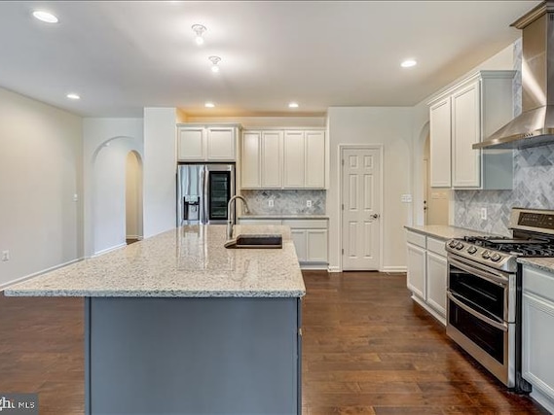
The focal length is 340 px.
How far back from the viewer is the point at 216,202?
17.8ft

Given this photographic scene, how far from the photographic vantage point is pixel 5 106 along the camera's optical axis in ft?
15.2

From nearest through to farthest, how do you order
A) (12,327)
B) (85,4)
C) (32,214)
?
(85,4)
(12,327)
(32,214)

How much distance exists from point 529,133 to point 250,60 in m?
2.59

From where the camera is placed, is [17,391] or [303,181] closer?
[17,391]

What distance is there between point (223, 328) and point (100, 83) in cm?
410

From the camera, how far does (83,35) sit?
3.01 meters

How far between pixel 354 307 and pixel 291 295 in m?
2.79

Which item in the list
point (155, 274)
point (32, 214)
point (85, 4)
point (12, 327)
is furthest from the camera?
point (32, 214)

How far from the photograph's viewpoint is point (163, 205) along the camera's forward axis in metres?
5.59

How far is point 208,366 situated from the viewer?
4.61 ft

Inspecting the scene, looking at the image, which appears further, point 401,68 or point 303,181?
point 303,181

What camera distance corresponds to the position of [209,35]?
3000mm

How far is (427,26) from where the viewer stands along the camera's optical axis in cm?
284

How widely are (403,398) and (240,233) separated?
1.74 metres

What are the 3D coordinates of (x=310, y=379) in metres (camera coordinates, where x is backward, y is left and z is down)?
(-2.38, -0.23, 1.21)

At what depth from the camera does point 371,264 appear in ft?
18.4

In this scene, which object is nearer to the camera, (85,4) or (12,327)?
(85,4)

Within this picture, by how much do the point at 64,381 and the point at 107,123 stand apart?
5.19m

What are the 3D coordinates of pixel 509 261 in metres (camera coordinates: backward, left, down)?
(-2.15, -1.49, 0.35)

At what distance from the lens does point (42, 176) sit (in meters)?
5.38

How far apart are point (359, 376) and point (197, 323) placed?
60.5 inches

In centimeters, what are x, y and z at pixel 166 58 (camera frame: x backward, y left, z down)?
(-353, 113, -154)
